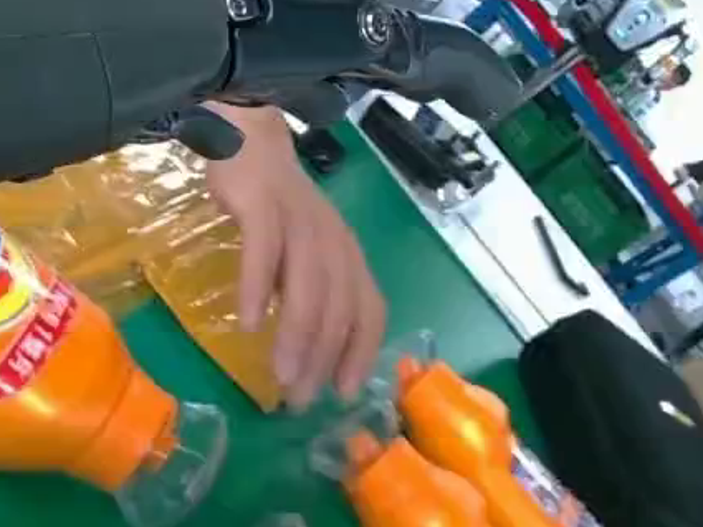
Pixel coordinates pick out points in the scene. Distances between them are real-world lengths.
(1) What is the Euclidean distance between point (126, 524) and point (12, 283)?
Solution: My estimate is 12.5 cm.
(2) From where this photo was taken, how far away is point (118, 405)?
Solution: 27.4 cm or so.
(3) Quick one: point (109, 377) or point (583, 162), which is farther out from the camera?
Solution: The farther one is point (583, 162).
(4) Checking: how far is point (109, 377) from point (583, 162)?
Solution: roughly 213.9 cm
